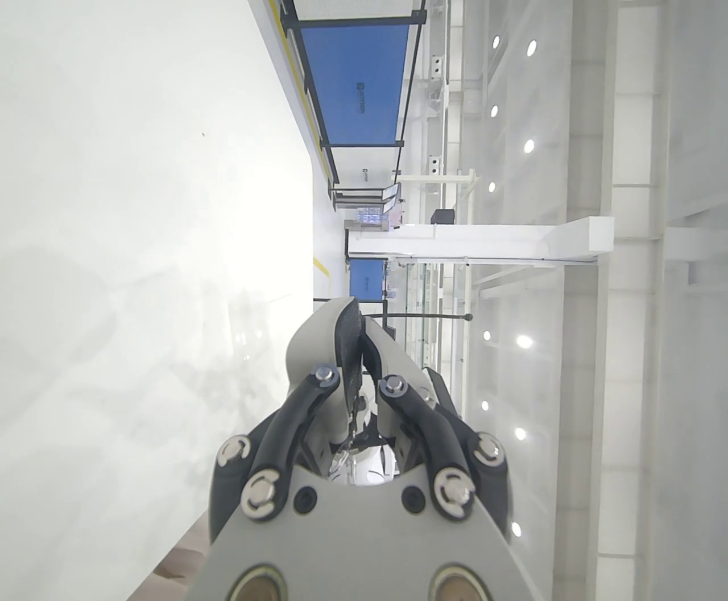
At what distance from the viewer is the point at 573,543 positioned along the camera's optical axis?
3.646m

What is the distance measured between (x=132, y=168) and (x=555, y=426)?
4.957 meters

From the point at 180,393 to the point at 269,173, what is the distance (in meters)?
0.333

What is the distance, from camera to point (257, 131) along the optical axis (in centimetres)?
34.2

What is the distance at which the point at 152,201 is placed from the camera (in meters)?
0.187

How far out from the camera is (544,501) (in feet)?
12.754

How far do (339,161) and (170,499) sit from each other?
3564 mm

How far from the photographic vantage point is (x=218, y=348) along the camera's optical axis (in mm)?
269

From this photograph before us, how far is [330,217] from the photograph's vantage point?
11.520 ft

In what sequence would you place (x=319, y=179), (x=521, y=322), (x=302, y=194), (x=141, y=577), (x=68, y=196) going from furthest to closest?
(x=521, y=322) > (x=319, y=179) > (x=302, y=194) > (x=141, y=577) > (x=68, y=196)

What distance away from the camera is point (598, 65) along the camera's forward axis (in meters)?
3.221

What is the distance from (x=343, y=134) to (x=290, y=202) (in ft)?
9.090

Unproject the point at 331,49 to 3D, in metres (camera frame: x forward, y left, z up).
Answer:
(1.807, 0.213, 1.919)

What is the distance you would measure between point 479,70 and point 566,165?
142.08 inches

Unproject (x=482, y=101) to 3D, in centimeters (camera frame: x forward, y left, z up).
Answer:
(535.6, -255.6, 457.9)

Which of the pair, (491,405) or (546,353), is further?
(491,405)

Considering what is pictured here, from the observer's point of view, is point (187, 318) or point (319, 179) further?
point (319, 179)

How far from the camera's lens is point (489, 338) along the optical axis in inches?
201.22

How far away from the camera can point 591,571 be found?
3.201m

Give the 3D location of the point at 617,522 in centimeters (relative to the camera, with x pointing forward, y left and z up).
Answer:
(309.2, -325.6, -258.4)

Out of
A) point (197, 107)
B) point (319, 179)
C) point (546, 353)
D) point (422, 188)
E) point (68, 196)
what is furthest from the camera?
point (422, 188)

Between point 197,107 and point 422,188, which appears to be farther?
point 422,188

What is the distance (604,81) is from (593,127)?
56.4 cm
